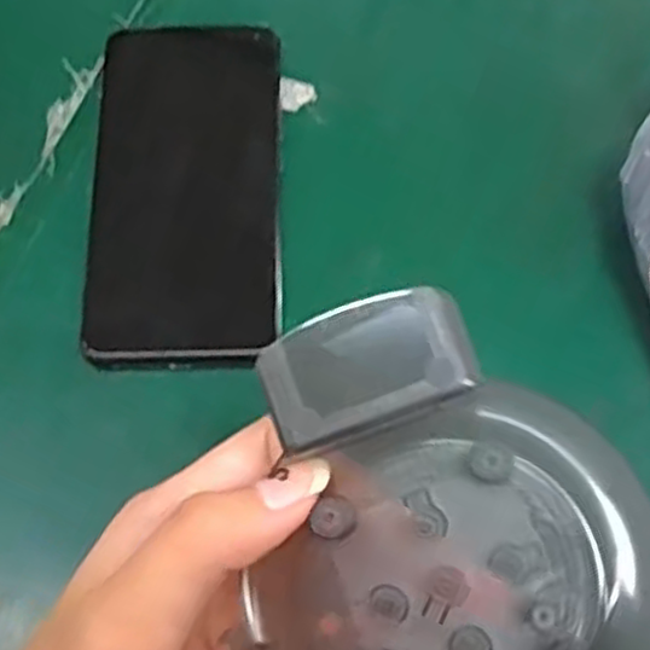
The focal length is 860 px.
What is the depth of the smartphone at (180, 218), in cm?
34.3
